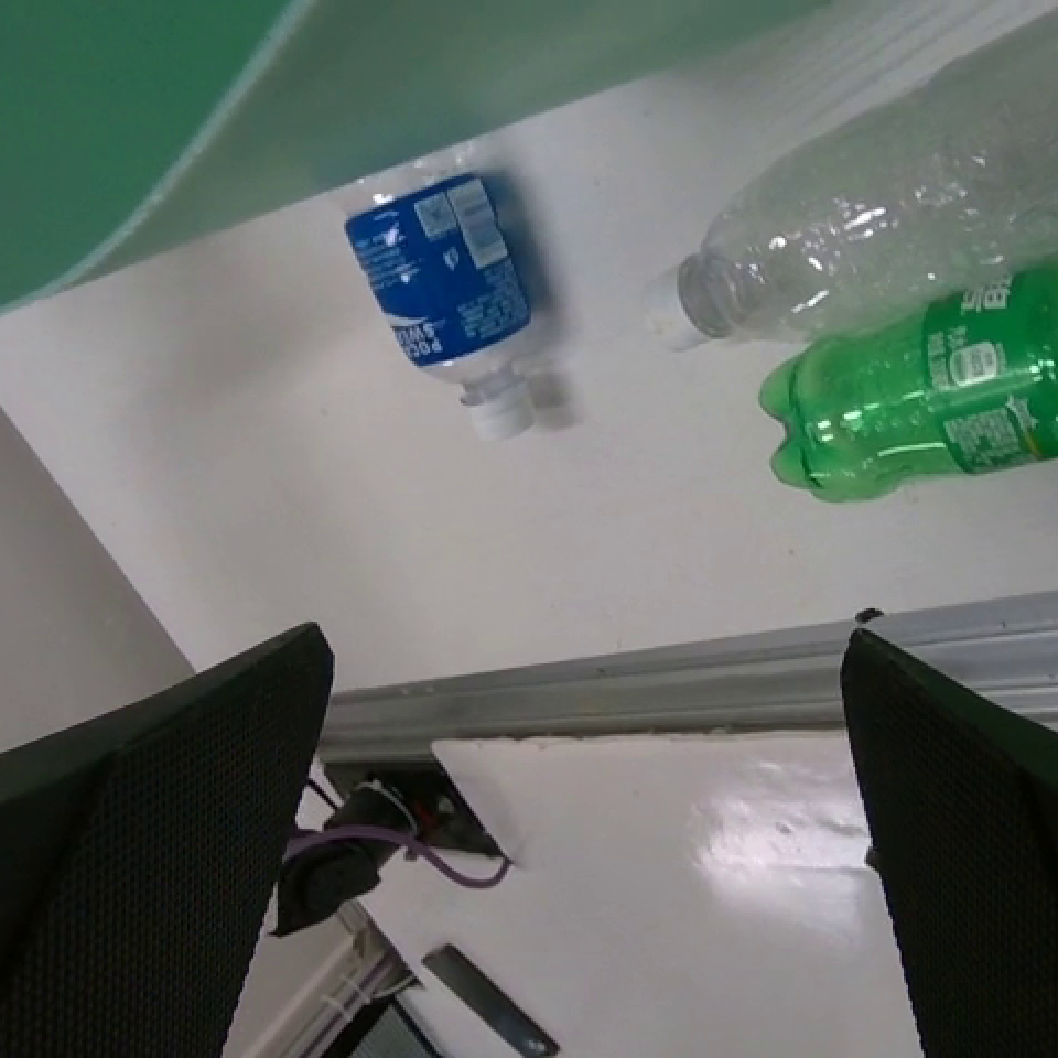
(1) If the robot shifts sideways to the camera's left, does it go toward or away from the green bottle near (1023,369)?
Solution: away from
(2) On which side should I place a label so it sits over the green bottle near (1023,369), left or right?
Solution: right
